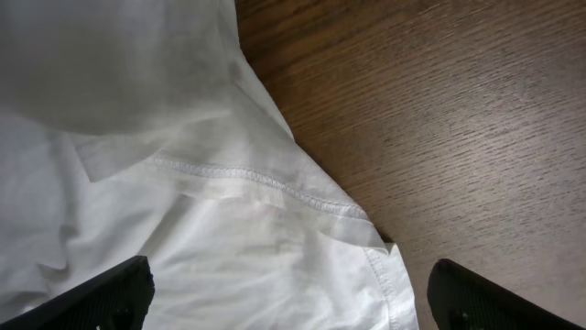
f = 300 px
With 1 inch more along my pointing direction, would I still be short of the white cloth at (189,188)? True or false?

true

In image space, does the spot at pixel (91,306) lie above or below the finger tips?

below

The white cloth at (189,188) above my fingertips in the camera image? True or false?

true

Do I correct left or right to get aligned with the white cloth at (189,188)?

left

